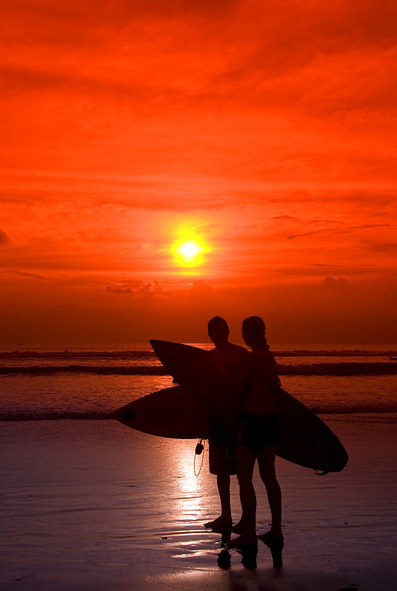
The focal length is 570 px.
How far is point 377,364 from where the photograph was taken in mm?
35500

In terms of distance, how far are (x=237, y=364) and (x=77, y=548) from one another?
1.96m

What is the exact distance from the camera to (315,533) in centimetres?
475

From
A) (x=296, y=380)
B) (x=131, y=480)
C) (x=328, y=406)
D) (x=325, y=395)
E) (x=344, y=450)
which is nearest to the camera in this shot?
(x=344, y=450)

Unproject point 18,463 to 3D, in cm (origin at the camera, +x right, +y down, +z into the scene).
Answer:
(-242, 226, 768)

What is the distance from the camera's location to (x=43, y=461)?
7.83 metres

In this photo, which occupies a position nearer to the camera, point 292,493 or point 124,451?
point 292,493

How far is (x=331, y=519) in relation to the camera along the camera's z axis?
520 cm

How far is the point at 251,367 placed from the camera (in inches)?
177

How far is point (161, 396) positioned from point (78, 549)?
195 cm

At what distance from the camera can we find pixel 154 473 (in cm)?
718

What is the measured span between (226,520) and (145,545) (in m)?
0.74

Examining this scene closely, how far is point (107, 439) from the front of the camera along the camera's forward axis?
32.2 ft

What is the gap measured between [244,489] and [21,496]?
2.71 m

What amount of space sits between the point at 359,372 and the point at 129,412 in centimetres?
2623

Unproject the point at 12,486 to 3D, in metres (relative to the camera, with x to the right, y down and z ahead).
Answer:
(-2.09, 2.15, 6.40)

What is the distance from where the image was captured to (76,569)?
12.8 ft

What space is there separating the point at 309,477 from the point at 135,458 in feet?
8.44

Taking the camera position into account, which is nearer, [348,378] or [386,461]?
[386,461]

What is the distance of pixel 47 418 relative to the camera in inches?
496

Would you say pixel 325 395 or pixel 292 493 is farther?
pixel 325 395

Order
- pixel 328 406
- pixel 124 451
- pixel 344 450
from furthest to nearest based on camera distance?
pixel 328 406 → pixel 124 451 → pixel 344 450

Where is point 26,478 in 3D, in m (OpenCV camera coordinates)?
(-2.05, 2.18, 6.78)
